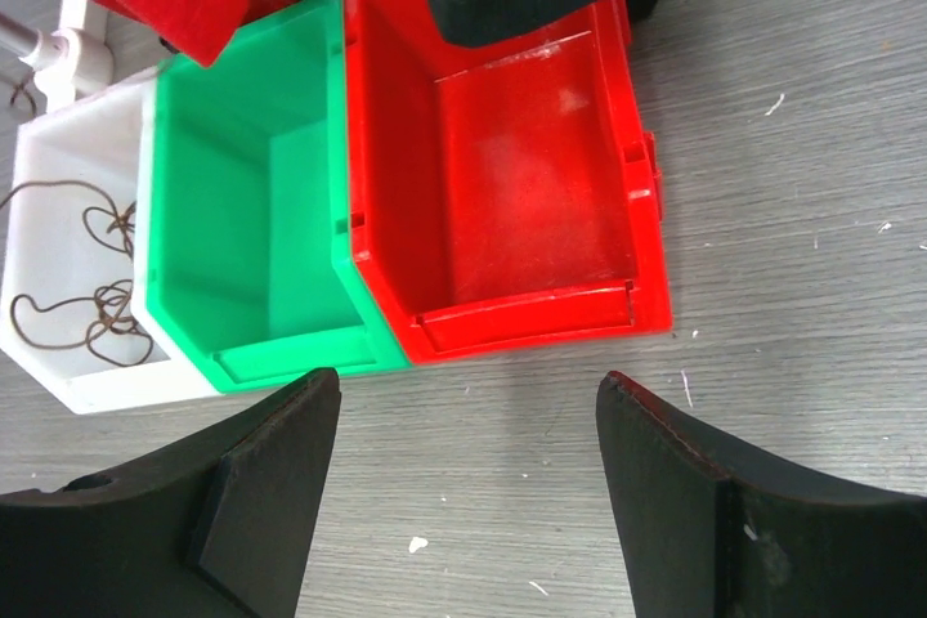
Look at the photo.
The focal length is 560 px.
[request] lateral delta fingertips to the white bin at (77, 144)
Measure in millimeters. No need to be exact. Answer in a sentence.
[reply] The lateral move that lines the hand up with the white bin at (77, 144) is 252 mm left.
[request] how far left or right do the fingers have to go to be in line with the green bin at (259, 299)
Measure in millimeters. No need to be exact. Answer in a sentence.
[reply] To be in line with the green bin at (259, 299), the fingertips should slide 126 mm left.
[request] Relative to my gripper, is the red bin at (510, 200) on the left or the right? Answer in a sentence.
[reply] To center on the red bin at (510, 200), the arm must translate right.
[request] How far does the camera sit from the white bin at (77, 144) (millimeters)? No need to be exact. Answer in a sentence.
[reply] Seen from the camera, the white bin at (77, 144) lies at a depth of 355 mm.
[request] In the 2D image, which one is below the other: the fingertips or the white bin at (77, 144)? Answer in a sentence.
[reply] The fingertips appear below the white bin at (77, 144) in the 2D image.
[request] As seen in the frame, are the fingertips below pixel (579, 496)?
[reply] No.
